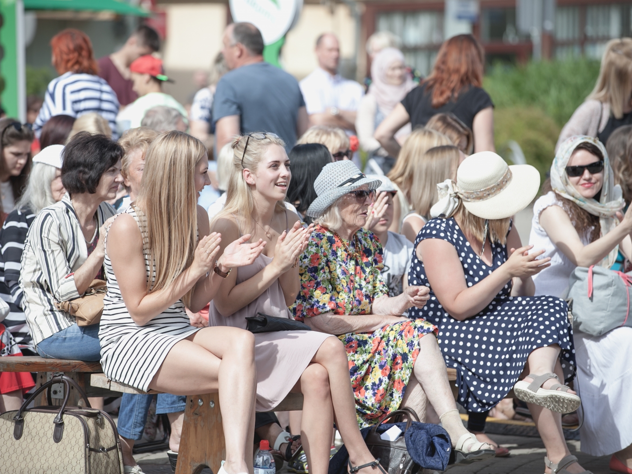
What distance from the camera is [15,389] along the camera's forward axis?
27.0 feet

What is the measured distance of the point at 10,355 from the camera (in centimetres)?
835

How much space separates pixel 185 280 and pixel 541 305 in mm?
1922

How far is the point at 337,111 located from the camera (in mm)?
15617

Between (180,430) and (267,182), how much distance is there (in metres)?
1.47

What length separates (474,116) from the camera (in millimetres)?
11998

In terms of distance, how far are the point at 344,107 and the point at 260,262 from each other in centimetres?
866

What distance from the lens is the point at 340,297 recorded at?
8289mm

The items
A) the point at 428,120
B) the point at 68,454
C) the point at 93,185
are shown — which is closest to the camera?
the point at 68,454

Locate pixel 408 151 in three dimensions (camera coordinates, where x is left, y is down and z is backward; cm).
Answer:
(-60, -55, -1069)

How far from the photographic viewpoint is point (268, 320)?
24.2ft

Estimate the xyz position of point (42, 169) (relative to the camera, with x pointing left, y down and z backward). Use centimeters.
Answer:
(153, -38, -921)

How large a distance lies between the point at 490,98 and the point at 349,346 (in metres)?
4.32

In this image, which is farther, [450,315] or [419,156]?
[419,156]

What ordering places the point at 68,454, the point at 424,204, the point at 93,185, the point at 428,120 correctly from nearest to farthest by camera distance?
the point at 68,454, the point at 93,185, the point at 424,204, the point at 428,120

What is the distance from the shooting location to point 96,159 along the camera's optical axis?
8.00m

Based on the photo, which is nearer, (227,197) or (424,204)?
(227,197)

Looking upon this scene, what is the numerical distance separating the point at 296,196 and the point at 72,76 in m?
3.95

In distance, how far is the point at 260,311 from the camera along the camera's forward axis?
773 cm

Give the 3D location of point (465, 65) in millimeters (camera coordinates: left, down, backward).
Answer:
(-1089, -1247, -11990)

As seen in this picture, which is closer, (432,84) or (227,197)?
(227,197)

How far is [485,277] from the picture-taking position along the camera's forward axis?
26.8 feet

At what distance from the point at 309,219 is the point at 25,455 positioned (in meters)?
3.05
